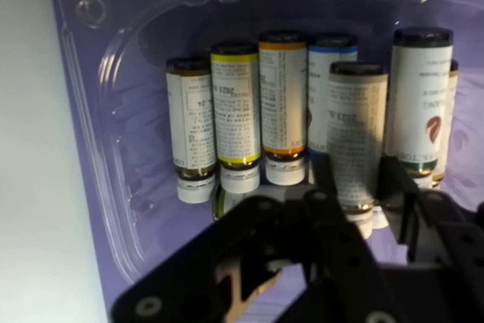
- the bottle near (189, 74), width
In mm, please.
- 22 millimeters
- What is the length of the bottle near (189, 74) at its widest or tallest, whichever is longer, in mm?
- 79 millimeters
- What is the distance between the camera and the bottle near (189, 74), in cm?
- 18.7 centimeters
